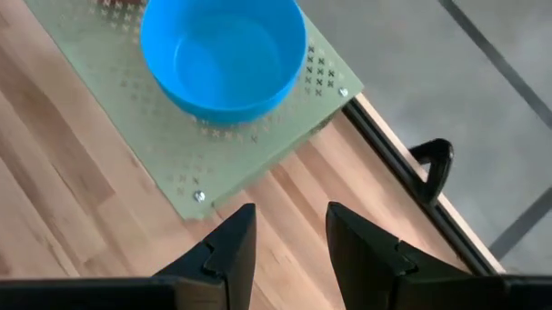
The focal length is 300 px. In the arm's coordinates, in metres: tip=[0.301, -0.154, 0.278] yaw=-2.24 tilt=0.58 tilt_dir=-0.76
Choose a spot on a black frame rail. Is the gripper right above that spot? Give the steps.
Black frame rail: pixel (397, 155)
Spot straight below the gripper: (260, 225)
Error right in the image: about 0.194 m
Error up in the image: about 0.098 m
Image right, in the arm's axes = (cos(yaw), sin(yaw)) = (cos(-2.24), sin(-2.24)) = (-0.620, -0.784)
Image up, in the arm's axes = (-sin(yaw), cos(yaw)) = (0.784, -0.620)
Move = error right * image right + error up * image up = 0.194 * (-0.620, -0.784) + 0.098 * (0.784, -0.620) = (-0.043, -0.213) m
Goal = tip + move = (0.301, -0.154) + (-0.043, -0.213) = (0.258, -0.367) m
Distance to move = sqrt((-0.043)^2 + (-0.213)^2) = 0.217 m
Lined up (within 0.02 m)? 0.217 >= 0.02, so no
